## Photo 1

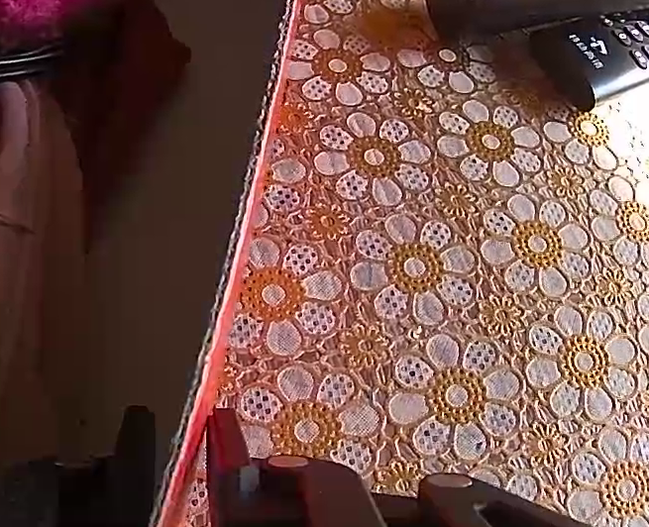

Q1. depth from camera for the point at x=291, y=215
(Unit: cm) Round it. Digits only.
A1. 25

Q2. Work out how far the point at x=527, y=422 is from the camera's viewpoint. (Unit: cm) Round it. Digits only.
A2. 23

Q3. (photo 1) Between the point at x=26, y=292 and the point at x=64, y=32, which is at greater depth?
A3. point at x=64, y=32

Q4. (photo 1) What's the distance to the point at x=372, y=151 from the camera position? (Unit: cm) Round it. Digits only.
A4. 27

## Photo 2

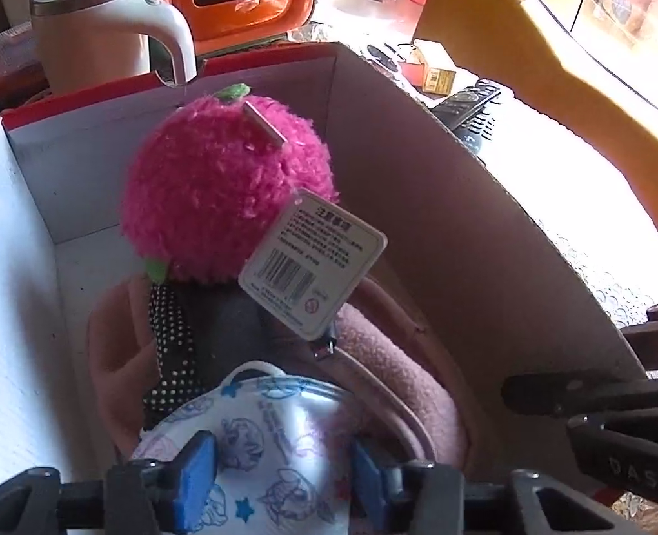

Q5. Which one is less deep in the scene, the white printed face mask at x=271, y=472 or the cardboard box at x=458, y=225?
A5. white printed face mask

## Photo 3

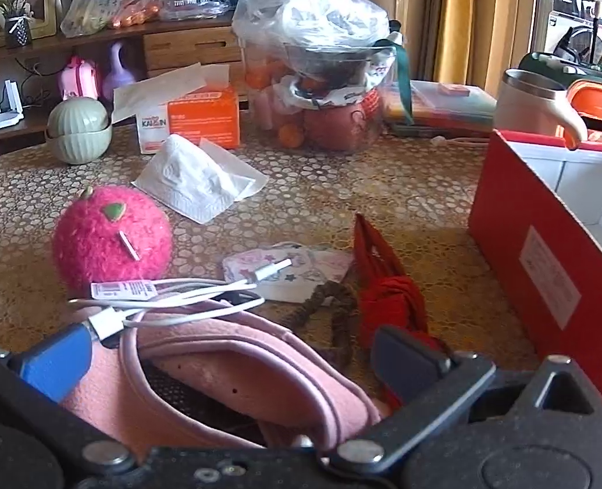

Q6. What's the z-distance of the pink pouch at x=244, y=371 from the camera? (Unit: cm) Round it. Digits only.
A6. 20

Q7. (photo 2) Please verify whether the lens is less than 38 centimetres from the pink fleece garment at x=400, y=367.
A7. Yes

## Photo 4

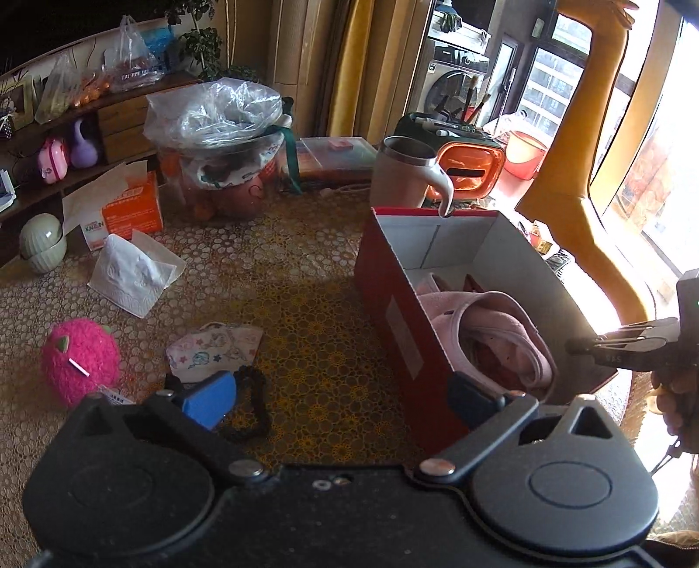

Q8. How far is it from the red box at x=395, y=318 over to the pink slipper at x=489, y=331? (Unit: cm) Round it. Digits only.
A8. 11

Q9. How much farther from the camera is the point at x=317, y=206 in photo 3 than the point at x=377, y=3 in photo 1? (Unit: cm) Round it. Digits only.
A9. 14

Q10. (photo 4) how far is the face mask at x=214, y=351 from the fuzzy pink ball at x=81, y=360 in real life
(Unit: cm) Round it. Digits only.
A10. 15

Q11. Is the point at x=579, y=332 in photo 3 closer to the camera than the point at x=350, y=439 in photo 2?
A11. No

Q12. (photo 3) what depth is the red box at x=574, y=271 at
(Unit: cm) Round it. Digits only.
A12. 25

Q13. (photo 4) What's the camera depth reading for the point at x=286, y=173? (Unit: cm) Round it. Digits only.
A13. 52

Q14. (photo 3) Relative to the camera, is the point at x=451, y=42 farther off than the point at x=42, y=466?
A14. Yes

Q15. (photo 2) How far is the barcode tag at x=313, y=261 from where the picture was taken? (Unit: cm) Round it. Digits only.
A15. 17

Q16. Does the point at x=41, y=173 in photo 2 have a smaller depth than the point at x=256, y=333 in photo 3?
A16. No

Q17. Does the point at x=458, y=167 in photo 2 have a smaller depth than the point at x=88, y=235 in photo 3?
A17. Yes

